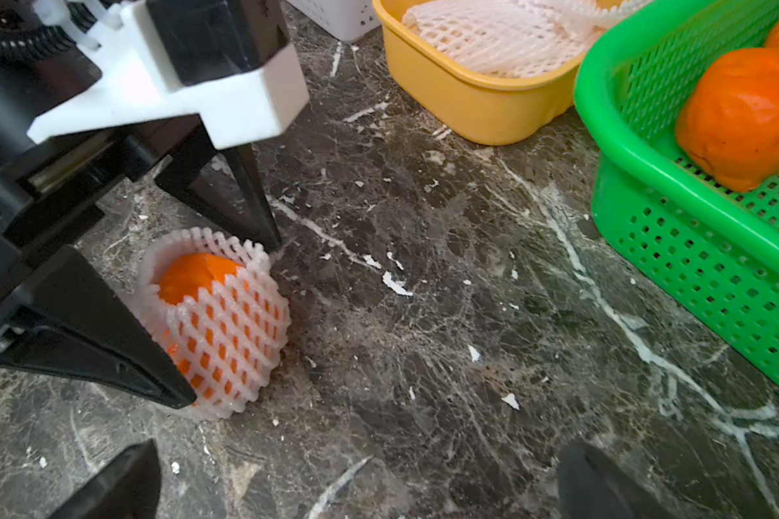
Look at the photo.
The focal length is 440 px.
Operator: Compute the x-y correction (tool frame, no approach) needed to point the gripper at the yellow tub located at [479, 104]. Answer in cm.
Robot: right 7.9 centimeters, up 2.1 centimeters
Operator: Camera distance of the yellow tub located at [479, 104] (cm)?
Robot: approximately 28.5 centimeters
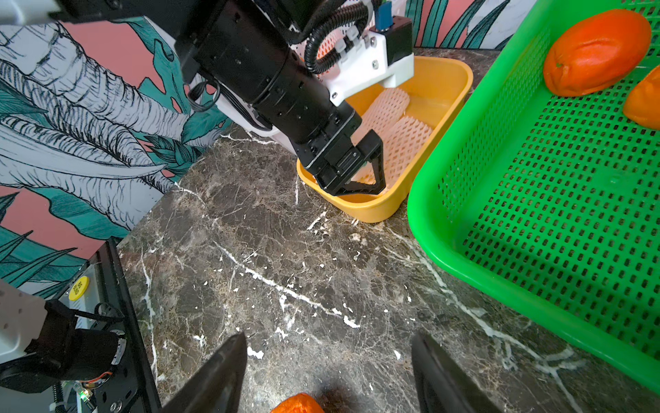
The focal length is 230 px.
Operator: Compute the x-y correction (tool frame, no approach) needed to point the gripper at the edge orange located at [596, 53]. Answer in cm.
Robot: right 27.9 centimeters, up 11.8 centimeters
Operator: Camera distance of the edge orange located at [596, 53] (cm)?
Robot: approximately 24.1 centimeters
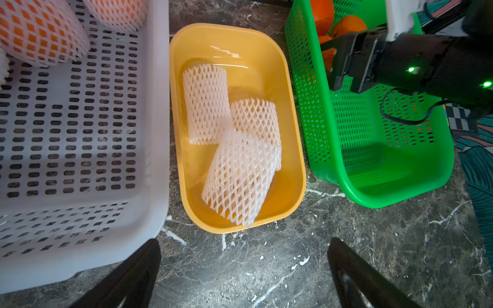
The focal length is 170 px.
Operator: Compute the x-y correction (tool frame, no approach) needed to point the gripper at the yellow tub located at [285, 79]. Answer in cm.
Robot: right 6.4 centimeters, up 5.9 centimeters
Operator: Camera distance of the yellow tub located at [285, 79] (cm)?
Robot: approximately 25.1 centimeters
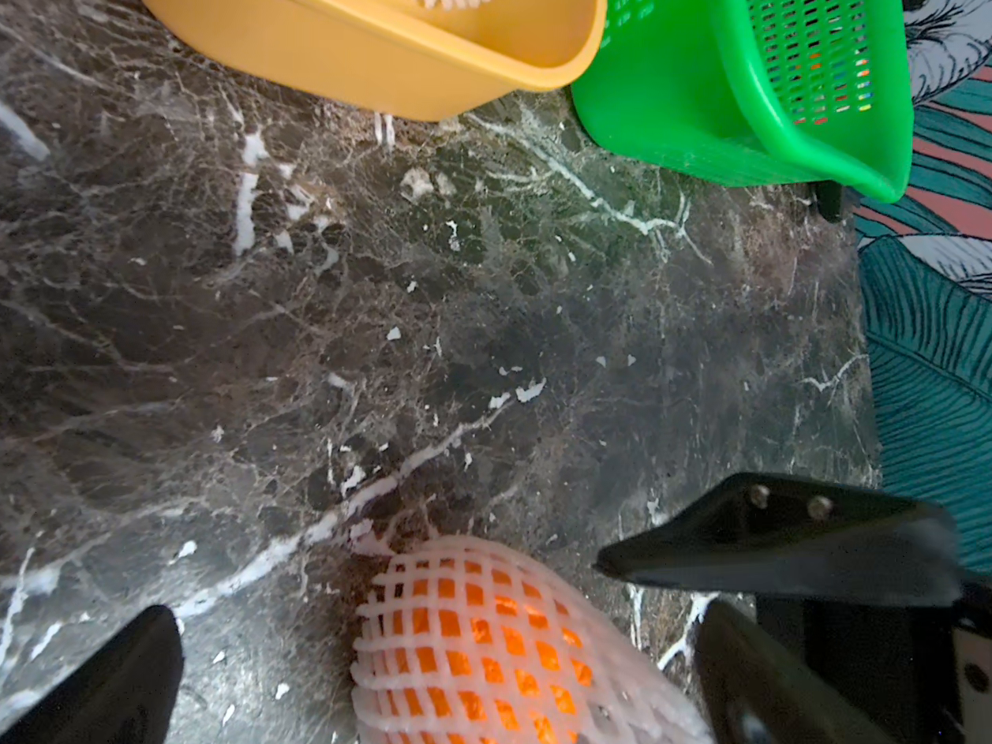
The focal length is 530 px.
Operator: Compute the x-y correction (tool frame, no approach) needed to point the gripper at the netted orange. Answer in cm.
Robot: right 2.1 centimeters, down 4.9 centimeters
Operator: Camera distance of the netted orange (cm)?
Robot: approximately 13.7 centimeters
